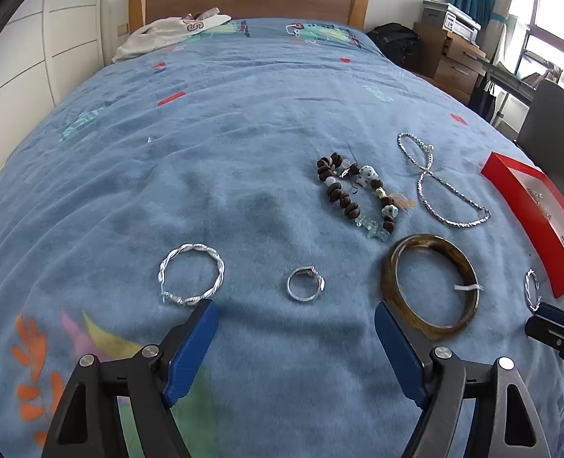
[request] depth from camera for the spot at <215, 148>
A. 0.198 metres
B. 0.131 metres
[reply] A
[request] Estimate, in the real 3D scene, the distance from the spot at <92, 179> to the spot at <149, 108>.
A. 0.112 metres
B. 0.158 metres
[reply] B
[request] How far would I have to move to get from the spot at <235, 291> to the spot at <215, 148> in a straight line?
A. 0.073 metres
B. 0.131 metres
[reply] B
[request] What is the distance between the camera and the spot at <235, 291>?
A. 0.124 metres
B. 0.262 metres
[reply] A
[request] In this picture, how far from the camera is the spot at <222, 427>?
A. 0.058 metres
B. 0.082 metres
[reply] B
[request] Need depth of the spot at <149, 177> from the camera.
A. 0.090 metres
B. 0.048 metres
C. 0.025 metres
D. 0.172 metres
[reply] D
[request] What distance is the spot at <92, 179> from the camera at?
A. 0.079 metres
B. 0.115 metres
C. 0.167 metres
D. 0.055 metres
[reply] C
[request] How far apart are the spot at <343, 419> and the spot at <222, 427> in real space, point to point?
A. 0.027 metres
B. 0.125 metres
C. 0.058 metres
[reply] C
